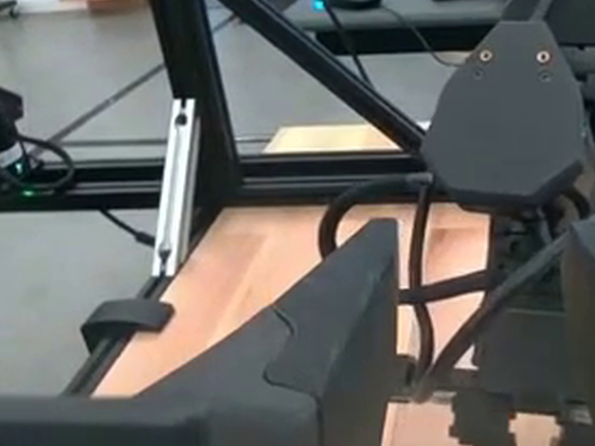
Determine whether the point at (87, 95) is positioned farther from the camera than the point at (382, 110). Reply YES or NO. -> YES
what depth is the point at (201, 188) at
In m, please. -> Its depth is about 0.649 m.
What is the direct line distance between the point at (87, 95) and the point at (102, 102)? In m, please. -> Close to 0.180 m.
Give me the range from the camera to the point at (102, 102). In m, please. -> Maybe 3.585 m.
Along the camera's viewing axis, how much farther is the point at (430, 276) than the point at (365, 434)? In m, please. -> Just about 0.436 m.
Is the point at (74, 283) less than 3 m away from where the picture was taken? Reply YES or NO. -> YES
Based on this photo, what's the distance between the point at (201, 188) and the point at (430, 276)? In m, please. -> About 0.235 m, straight-line.
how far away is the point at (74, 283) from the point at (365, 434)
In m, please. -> They're about 2.180 m apart.
